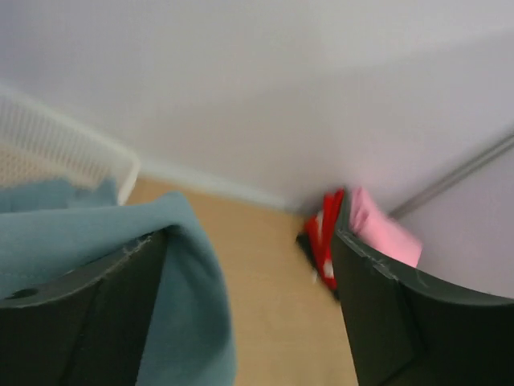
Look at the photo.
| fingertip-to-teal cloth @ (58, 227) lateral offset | Left 7.4 cm. |
